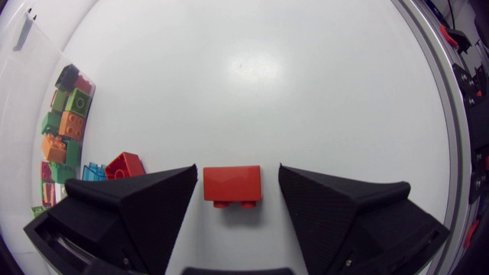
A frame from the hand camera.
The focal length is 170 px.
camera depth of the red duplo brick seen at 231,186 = 3.8in
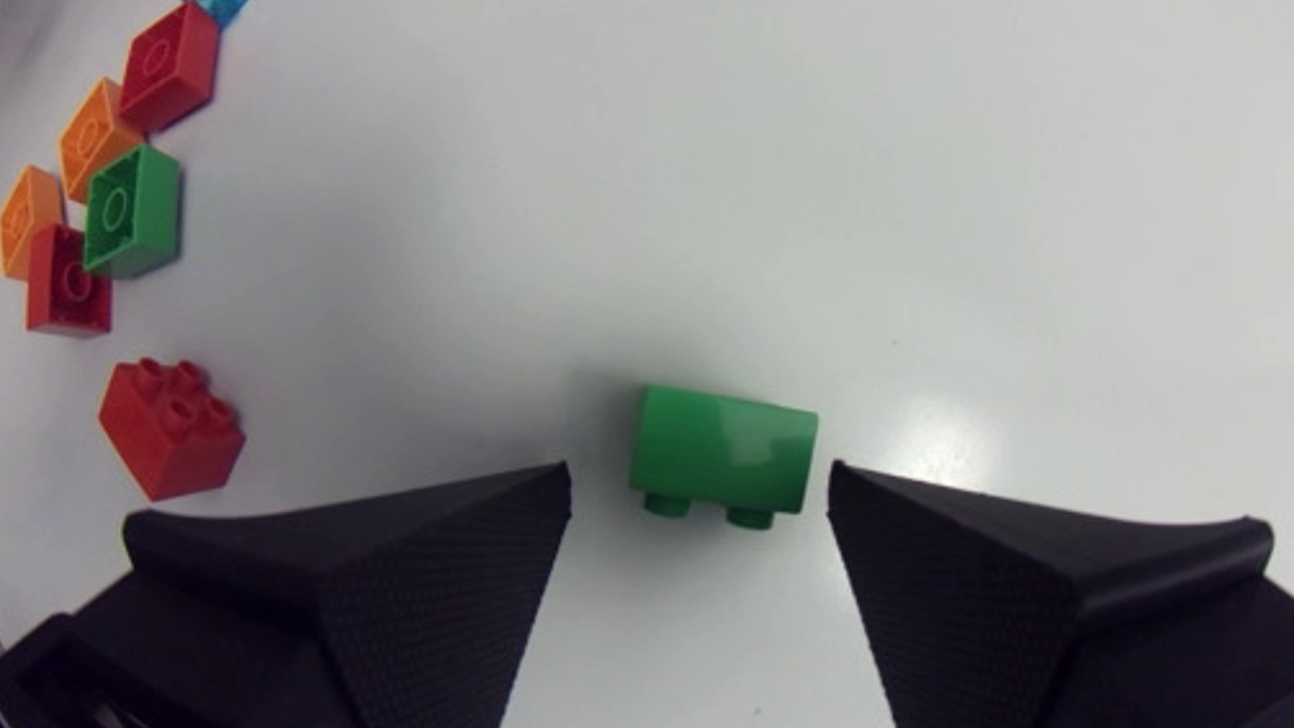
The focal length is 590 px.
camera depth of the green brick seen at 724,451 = 4.0in
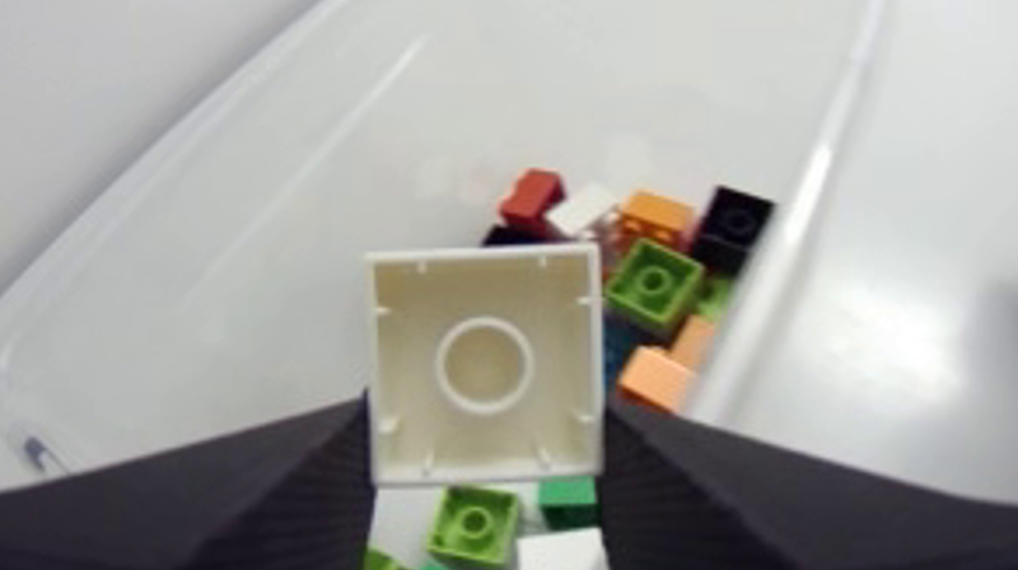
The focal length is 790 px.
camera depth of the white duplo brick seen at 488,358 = 4.1in
